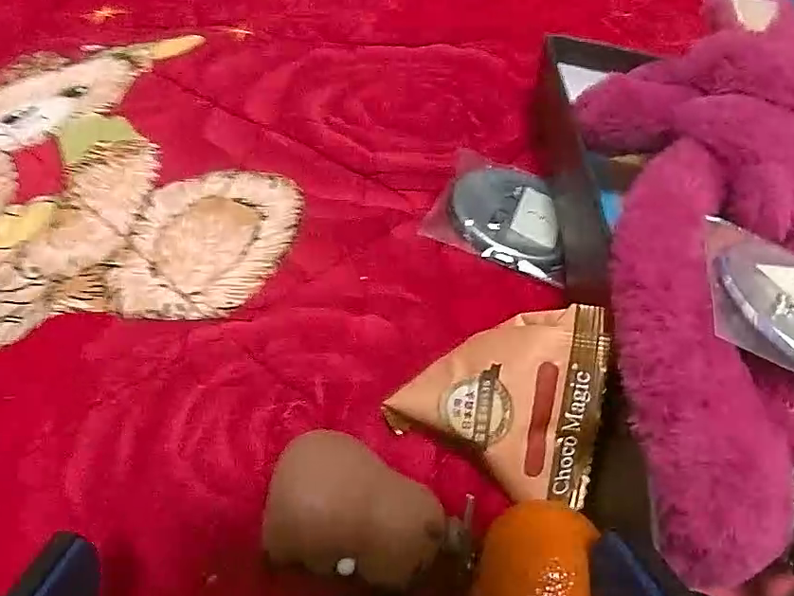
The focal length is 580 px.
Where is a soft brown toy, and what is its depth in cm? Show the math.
Position in the image: (342, 512)
Edges: (269, 487), (446, 534)
Span in pixels = sqrt((446 - 269)^2 + (534 - 487)^2) = 183 px
Physical span ≈ 4.0 cm
Distance = focal length * physical span / span in pixels = 580 * 4.0 / 183 = 12.7 cm
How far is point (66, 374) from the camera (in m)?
0.167
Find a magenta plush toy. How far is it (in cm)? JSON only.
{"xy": [748, 123], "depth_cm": 13.8}
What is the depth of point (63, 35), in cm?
33.3
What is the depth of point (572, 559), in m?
0.106
